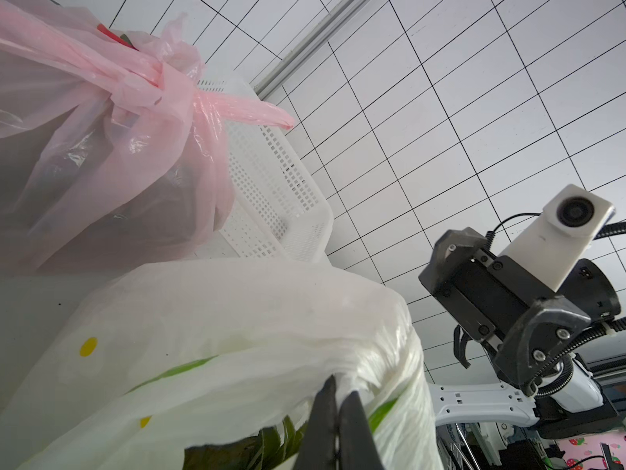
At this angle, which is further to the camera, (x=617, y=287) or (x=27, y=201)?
(x=617, y=287)

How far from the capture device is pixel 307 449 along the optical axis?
2.48 inches

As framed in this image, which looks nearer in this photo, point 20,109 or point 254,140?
point 20,109

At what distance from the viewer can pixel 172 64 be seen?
0.219 meters

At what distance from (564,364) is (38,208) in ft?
1.958

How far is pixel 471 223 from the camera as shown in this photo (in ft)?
2.047

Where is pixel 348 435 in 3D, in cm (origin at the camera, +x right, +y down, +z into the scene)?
(0.9, 4.7, 6.6)

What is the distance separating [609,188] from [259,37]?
2.626 ft

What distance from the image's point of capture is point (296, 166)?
23.73 inches

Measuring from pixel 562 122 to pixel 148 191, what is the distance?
744mm

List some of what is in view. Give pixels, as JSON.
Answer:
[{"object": "green leaves", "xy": [267, 444]}]

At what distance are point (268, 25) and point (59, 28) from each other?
52.0 cm

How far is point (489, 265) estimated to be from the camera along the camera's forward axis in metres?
0.219

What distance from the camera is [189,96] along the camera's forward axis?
0.224 meters

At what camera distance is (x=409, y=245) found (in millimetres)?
699

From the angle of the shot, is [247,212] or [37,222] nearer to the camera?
[37,222]

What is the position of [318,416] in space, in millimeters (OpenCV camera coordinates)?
(2, 47, 73)

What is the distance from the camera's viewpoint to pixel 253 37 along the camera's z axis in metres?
0.588
